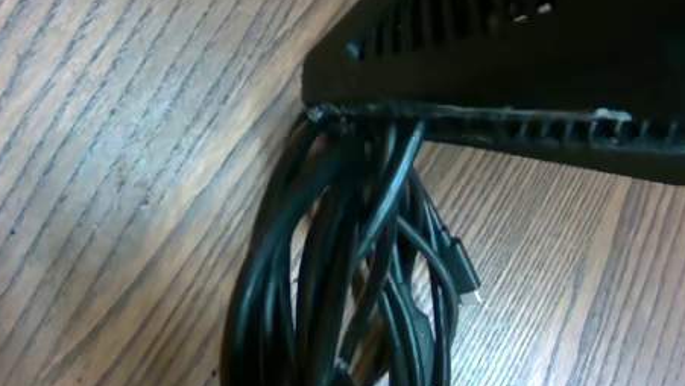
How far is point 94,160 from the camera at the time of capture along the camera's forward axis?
0.162m

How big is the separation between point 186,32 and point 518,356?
0.608 feet

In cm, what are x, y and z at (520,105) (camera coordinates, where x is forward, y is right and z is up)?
(8.4, 2.9, 1.4)

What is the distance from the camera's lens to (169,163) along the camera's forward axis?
0.557ft

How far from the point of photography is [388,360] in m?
0.173

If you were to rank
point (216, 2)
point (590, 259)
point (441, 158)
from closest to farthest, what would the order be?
point (216, 2) < point (441, 158) < point (590, 259)

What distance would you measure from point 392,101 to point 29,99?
124mm

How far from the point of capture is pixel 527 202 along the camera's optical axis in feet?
0.714

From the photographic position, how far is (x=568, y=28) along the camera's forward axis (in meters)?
0.072

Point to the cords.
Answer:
(339, 284)

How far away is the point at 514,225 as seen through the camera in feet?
0.704

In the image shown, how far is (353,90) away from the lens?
0.116 metres

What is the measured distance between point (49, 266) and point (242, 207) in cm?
6.6

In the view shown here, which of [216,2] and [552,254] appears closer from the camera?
[216,2]

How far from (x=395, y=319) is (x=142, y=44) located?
0.425ft

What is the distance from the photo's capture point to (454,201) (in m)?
0.206

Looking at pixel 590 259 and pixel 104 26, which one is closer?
pixel 104 26

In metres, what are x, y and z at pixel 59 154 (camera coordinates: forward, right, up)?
(0.158, -0.093, 0.013)
